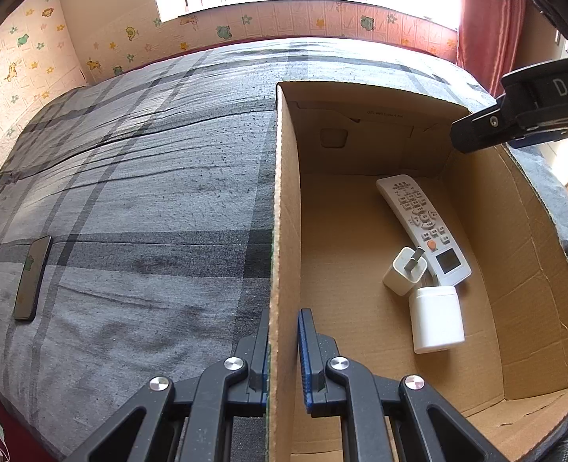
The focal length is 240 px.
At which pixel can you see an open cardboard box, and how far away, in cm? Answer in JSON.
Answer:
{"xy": [284, 218], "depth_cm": 11.2}

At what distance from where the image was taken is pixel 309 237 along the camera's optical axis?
0.230 meters

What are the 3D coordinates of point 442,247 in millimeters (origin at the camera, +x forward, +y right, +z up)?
(198, 152, -12)

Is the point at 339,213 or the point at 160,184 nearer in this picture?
the point at 339,213

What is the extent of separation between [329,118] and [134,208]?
263 millimetres

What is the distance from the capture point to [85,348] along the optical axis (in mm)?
168

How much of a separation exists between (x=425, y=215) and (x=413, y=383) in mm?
196

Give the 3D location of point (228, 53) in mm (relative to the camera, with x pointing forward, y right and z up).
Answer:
(617, -177, 578)

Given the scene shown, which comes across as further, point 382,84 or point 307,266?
point 382,84

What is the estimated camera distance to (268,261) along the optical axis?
22.1 centimetres

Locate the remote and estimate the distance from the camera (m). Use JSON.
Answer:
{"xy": [422, 226], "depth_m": 0.209}

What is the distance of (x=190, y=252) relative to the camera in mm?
233

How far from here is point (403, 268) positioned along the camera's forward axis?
0.175m

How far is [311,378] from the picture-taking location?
7.0 cm

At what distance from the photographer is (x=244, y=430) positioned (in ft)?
0.437

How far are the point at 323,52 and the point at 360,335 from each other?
731 mm

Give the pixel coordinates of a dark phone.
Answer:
[31,277]

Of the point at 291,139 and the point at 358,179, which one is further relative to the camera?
the point at 358,179

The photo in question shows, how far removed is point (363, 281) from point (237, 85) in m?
0.492

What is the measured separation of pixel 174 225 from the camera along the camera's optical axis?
0.257m
